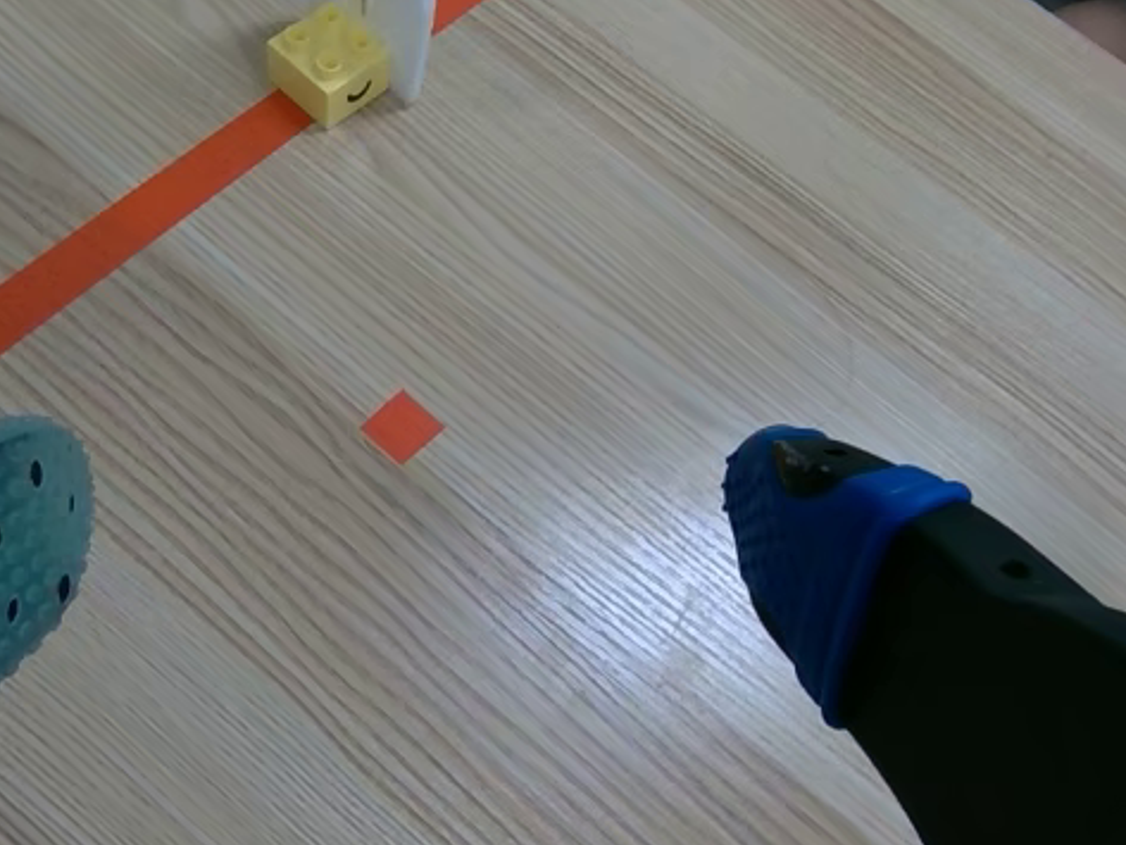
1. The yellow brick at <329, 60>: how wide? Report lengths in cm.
3.8 centimeters
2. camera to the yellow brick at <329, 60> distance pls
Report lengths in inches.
13.1 inches
